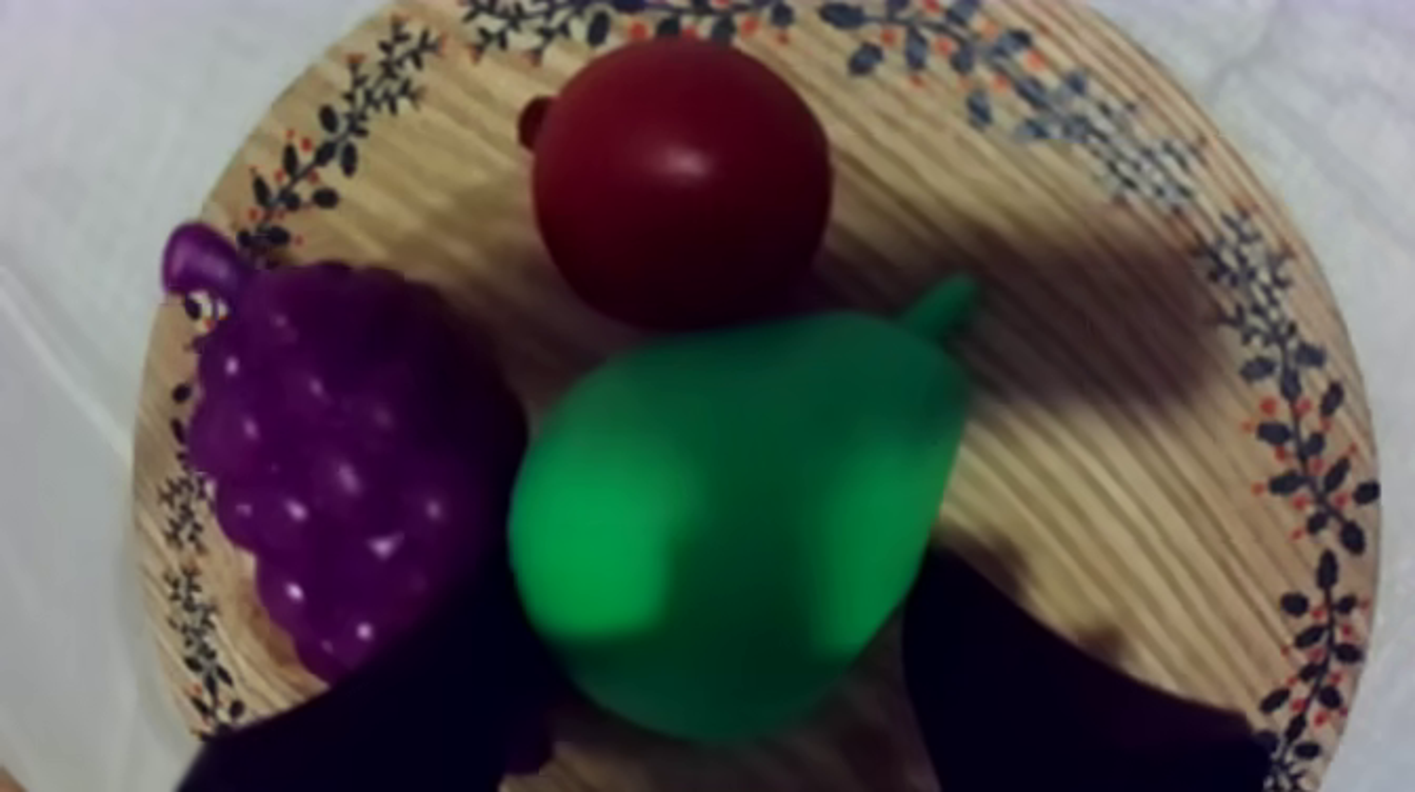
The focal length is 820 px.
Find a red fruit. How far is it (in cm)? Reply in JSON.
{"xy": [672, 180], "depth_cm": 11.9}
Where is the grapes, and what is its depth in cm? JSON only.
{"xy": [348, 474], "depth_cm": 13.1}
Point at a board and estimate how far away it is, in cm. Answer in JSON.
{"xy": [1180, 527], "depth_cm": 15.0}
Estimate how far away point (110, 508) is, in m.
0.216
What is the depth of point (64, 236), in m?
0.209
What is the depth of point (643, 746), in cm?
18.3
